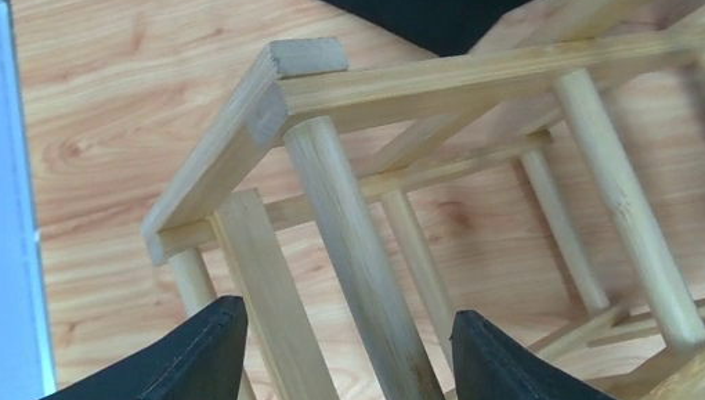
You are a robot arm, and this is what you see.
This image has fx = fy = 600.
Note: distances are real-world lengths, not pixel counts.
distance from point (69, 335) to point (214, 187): 30 centimeters
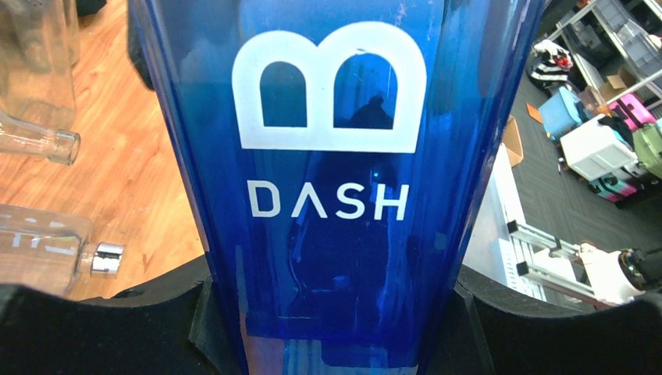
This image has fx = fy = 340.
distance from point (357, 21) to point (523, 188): 287 centimeters
